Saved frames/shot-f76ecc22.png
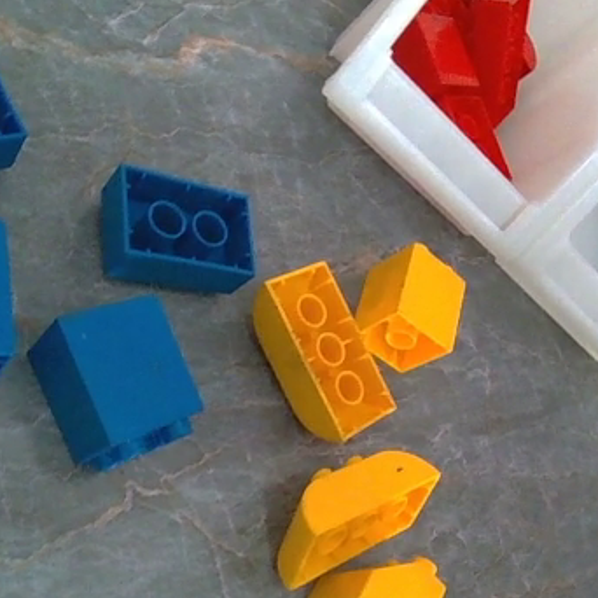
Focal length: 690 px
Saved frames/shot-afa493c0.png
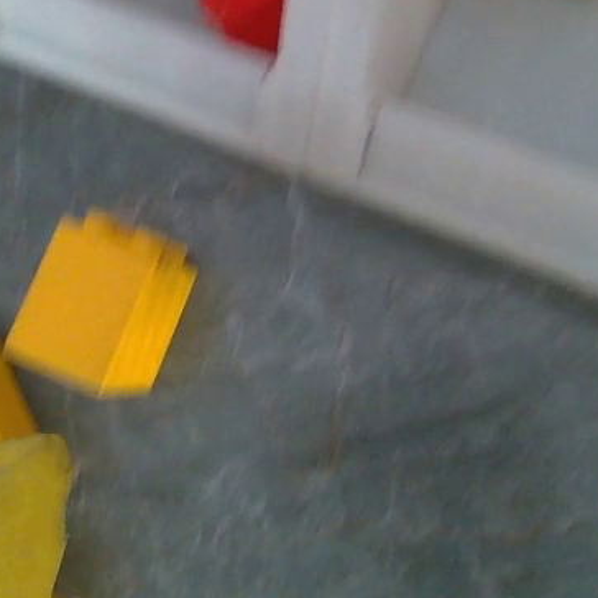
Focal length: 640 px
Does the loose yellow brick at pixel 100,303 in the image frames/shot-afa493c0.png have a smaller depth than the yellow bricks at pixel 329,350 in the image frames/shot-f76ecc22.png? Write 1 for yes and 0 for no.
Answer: 1
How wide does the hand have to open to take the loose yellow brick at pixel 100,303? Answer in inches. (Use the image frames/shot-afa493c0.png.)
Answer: 1.7 inches
